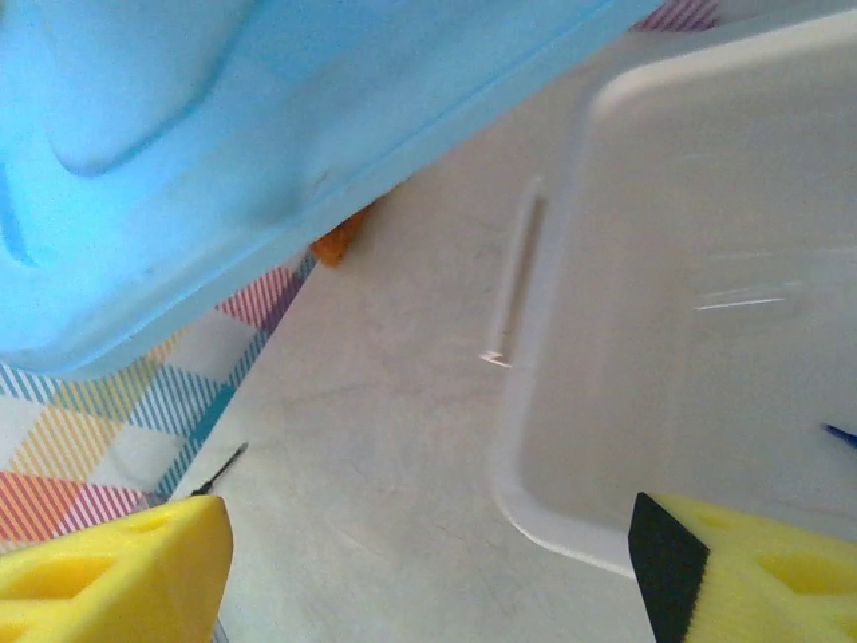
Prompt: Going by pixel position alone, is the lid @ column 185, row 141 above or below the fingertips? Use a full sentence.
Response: In the picture, the lid @ column 185, row 141 is above the fingertips.

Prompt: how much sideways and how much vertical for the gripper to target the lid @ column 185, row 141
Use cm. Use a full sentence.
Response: Lining the jaws up with the lid @ column 185, row 141 requires a translation of 5.9 centimeters to the left and 5.6 centimeters up.

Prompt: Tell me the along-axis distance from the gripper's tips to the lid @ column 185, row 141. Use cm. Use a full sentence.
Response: Only counting the approach direction, the lid @ column 185, row 141 is forward of the fingertip plane by 6.4 centimeters.

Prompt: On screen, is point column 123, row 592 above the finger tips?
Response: No.

